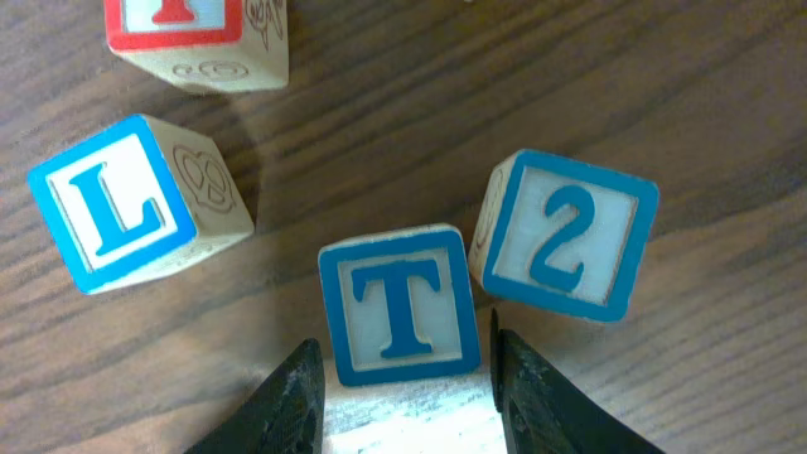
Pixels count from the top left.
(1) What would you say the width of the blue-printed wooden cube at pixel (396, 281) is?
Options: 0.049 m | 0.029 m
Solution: 0.029 m
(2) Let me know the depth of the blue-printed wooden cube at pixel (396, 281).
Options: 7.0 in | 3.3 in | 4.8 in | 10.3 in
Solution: 3.3 in
